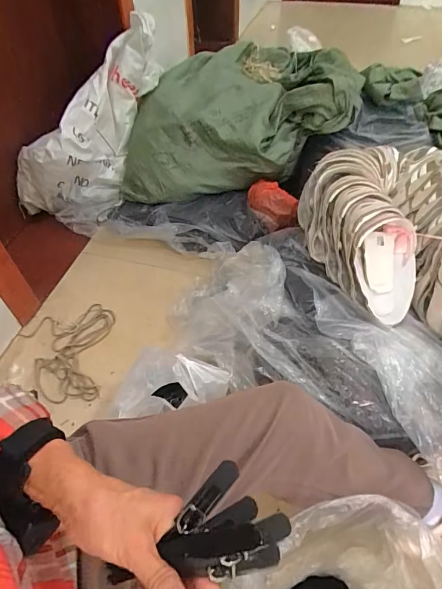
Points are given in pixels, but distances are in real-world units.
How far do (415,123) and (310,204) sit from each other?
26.32 inches

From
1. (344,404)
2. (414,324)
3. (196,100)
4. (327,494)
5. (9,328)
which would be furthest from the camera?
(196,100)

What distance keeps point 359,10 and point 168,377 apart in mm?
2261

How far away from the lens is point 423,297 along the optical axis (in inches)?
31.53

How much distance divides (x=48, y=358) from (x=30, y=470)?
27.50 inches

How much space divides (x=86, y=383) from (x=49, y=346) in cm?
16.6

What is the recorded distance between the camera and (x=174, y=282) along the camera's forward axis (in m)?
1.052

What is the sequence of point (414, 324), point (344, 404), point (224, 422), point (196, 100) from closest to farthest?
point (224, 422) < point (344, 404) < point (414, 324) < point (196, 100)

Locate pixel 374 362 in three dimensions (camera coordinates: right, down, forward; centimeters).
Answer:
(28.8, 12.7, 70.1)

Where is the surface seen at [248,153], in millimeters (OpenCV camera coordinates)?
(79, -408, 1088)

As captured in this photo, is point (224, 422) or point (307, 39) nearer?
point (224, 422)

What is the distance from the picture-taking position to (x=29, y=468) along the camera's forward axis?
299 millimetres

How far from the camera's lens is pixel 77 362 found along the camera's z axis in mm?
927

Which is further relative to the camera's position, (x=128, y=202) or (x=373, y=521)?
(x=128, y=202)

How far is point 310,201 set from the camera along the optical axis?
0.893 metres

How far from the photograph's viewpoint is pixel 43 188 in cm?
121.5

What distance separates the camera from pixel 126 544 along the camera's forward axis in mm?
273

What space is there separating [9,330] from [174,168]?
0.658 m

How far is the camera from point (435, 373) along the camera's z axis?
0.707 meters

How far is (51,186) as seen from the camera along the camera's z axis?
3.957 feet

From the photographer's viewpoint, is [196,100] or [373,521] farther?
[196,100]

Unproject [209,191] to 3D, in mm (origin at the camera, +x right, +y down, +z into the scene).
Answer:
(-34, -317, 1155)

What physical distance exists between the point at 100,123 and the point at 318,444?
1.124 metres
